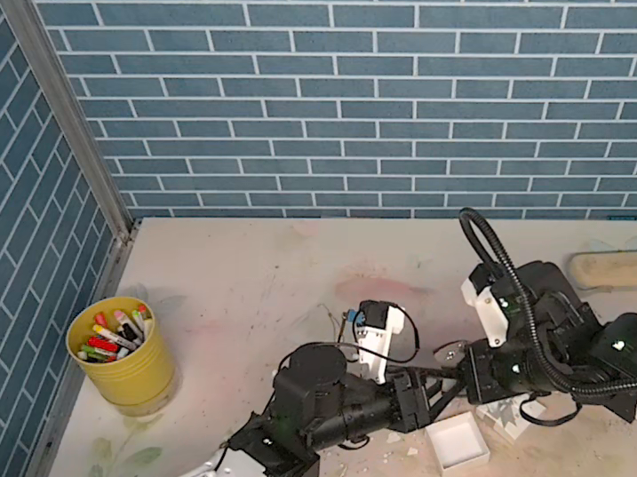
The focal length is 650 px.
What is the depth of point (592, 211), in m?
1.271
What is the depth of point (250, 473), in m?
0.597
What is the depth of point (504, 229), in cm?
123.1
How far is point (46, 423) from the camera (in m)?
1.020
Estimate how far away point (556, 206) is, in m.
1.260
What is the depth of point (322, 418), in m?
0.659
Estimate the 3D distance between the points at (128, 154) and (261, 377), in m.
0.477
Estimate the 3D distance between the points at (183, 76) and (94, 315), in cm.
39.9
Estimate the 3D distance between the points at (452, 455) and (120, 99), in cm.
77.3
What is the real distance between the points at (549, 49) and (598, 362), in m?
0.626
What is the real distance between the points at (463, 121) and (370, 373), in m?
0.540
